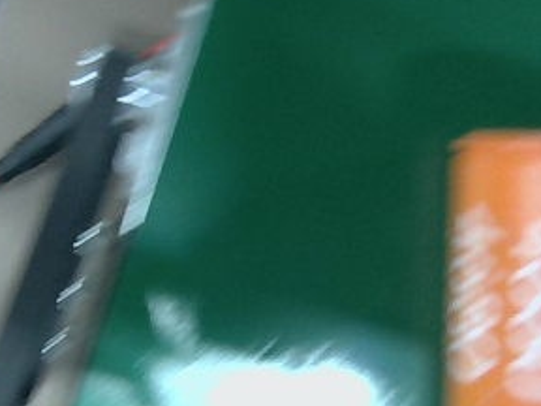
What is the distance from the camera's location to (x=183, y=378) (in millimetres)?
209

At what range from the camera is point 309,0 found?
0.202 meters

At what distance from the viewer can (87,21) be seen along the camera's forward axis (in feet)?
0.915

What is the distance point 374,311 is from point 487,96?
5.7 cm

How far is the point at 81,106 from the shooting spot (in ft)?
0.771

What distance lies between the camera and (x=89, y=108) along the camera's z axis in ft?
0.772

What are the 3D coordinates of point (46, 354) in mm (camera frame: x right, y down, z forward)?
(-58, 39, 223)

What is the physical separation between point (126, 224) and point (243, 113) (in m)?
0.038

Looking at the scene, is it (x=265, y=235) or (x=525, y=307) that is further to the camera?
(x=265, y=235)

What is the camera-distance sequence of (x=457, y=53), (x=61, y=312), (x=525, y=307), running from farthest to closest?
(x=61, y=312)
(x=457, y=53)
(x=525, y=307)

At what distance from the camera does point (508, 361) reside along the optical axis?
7.21 inches

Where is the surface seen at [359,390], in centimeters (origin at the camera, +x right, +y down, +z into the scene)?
(2.2, 4.5, 20.8)

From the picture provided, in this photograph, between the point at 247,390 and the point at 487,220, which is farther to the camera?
the point at 247,390

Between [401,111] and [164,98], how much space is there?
2.31 inches

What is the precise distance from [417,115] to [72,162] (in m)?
0.091

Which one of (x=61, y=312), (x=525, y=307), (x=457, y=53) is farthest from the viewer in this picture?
(x=61, y=312)

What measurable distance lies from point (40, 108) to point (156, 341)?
10.7cm

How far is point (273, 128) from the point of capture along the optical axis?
0.670 ft

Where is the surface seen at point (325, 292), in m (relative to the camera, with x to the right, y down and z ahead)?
(0.013, 0.021, 0.207)

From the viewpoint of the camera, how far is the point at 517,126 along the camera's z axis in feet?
0.665

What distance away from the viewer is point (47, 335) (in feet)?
0.735

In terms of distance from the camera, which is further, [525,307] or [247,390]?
[247,390]

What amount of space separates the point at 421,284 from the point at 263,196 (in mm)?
43
